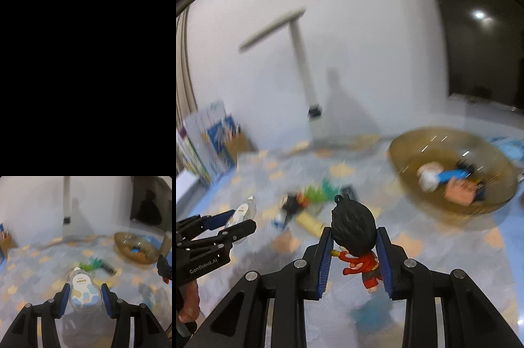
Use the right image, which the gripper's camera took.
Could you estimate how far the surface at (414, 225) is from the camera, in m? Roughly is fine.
0.24

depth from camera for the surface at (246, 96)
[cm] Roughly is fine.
49

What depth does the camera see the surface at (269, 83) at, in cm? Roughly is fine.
45

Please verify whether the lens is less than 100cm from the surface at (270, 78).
Yes

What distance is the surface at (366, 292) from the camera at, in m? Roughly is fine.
0.17

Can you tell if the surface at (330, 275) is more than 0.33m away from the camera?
No

